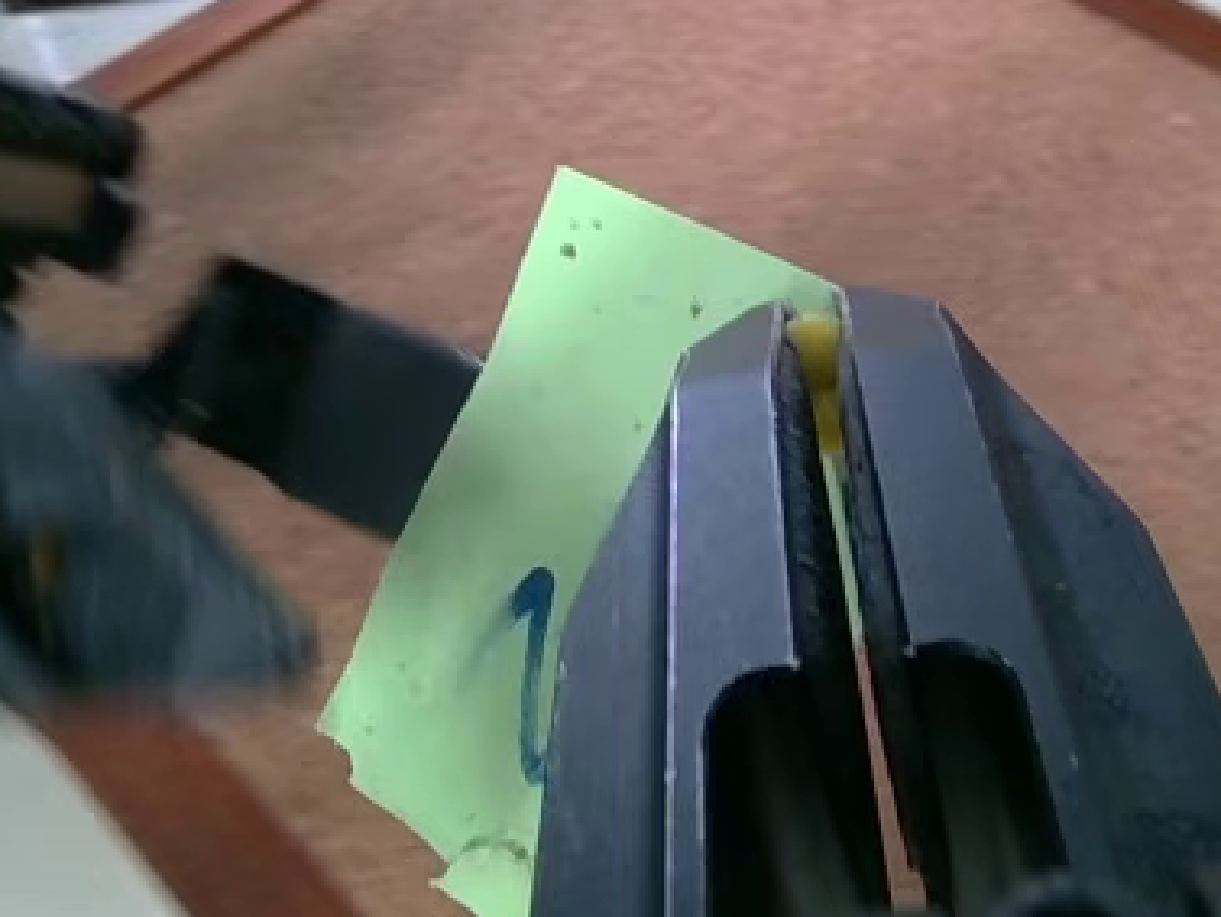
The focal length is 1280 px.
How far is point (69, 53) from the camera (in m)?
0.314
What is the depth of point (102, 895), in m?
0.195
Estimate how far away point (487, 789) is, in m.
0.116
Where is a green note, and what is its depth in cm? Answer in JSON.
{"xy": [438, 714], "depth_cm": 11.9}
